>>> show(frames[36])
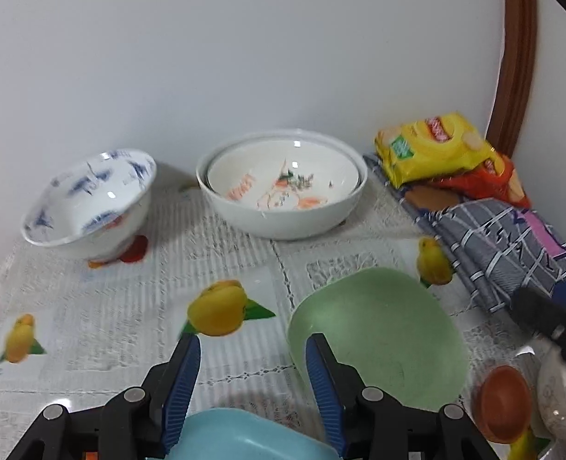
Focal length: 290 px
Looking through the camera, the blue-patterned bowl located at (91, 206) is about 33.0 centimeters away.
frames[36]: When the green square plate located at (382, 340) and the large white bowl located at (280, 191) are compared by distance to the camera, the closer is the green square plate.
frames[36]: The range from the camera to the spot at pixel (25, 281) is 26.0 centimeters.
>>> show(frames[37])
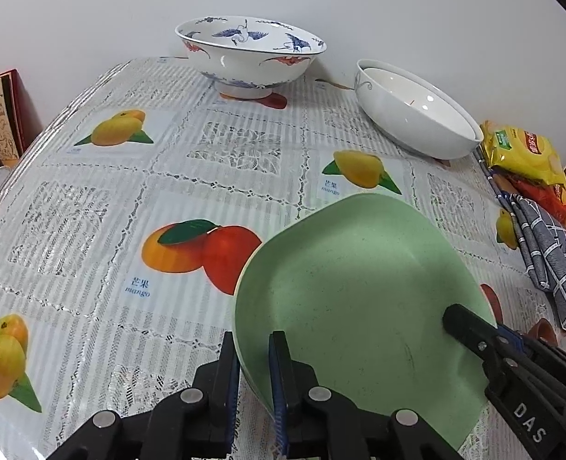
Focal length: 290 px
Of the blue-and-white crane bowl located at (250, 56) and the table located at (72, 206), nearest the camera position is the table.
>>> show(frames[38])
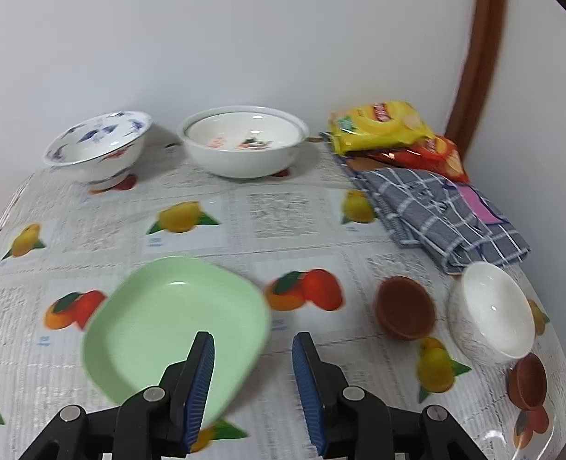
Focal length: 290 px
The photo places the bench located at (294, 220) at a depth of 36.5 centimeters.
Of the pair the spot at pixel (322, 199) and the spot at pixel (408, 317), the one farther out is the spot at pixel (322, 199).
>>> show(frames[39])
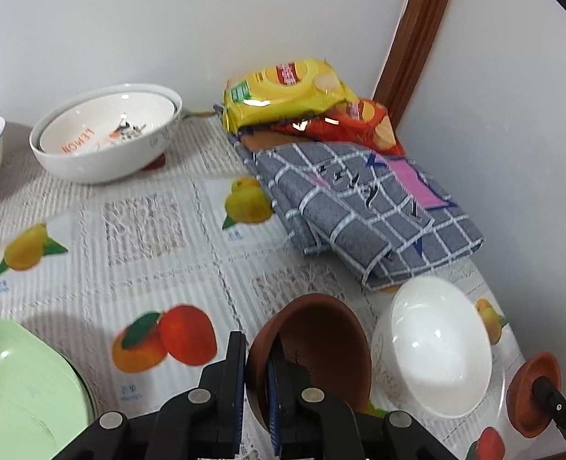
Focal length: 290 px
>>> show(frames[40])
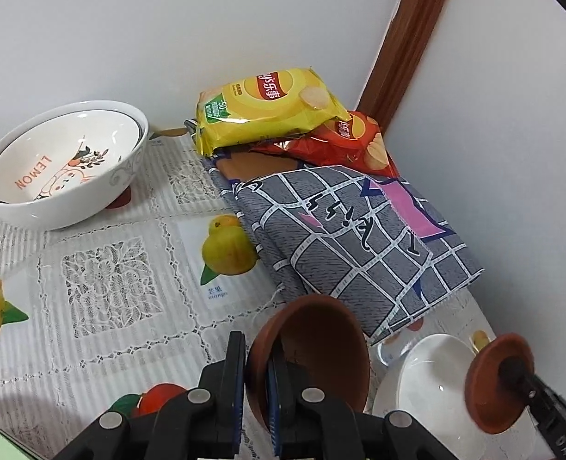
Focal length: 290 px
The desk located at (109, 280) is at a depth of 20.3 centimeters.
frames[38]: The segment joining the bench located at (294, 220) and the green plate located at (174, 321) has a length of 19.7 centimeters.
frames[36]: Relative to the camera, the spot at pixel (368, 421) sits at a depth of 6.5 centimeters.
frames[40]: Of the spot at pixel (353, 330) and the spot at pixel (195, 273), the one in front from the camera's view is the spot at pixel (353, 330).
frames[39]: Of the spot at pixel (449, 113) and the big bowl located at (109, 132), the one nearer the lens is the big bowl located at (109, 132).
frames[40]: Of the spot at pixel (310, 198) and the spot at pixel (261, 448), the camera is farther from the spot at pixel (310, 198).
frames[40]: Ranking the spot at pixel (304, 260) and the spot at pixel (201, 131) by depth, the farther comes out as the spot at pixel (201, 131).
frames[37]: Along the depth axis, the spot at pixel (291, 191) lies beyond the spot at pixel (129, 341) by 9.7 centimeters.
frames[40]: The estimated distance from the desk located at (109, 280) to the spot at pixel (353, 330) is 19.5 centimeters.
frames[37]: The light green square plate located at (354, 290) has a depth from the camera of 15.4 centimeters.
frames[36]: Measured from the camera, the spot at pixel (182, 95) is 33.3 centimeters away.
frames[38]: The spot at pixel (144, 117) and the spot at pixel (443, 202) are 49.4 centimeters apart.
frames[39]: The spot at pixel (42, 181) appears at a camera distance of 26.6 centimeters.
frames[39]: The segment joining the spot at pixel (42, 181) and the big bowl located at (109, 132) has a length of 11.7 centimeters.
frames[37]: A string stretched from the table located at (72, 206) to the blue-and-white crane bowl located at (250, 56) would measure 21.1 centimeters.
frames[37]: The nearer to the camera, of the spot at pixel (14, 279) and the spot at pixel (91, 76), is the spot at pixel (14, 279).
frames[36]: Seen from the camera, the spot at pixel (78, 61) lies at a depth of 24.9 centimeters.
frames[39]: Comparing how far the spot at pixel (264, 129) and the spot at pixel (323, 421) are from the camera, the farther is the spot at pixel (264, 129).
